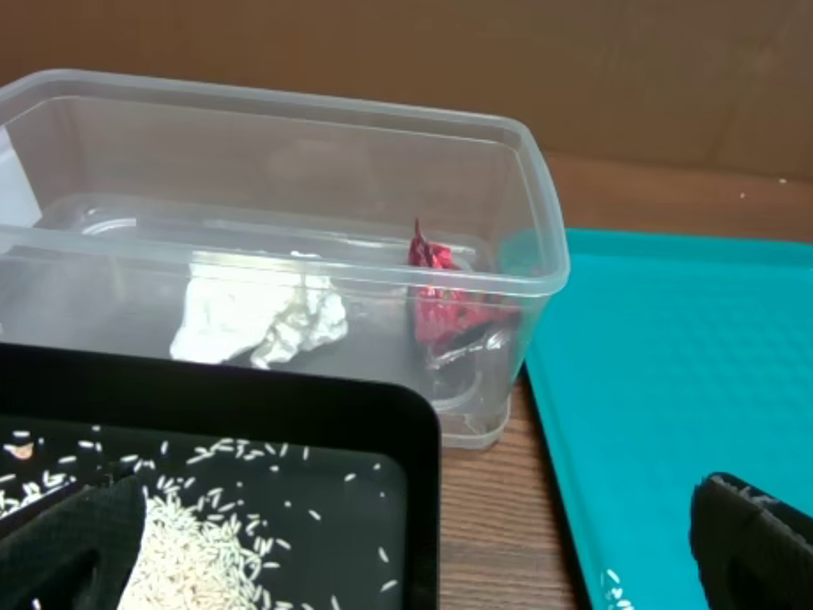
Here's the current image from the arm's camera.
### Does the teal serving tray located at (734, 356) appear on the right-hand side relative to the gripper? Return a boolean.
true

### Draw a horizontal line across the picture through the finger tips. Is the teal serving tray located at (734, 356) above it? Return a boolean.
true

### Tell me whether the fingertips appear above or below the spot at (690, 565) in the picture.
above

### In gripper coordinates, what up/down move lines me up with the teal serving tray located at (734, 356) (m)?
0.127m down

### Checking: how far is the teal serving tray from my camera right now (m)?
about 0.370m

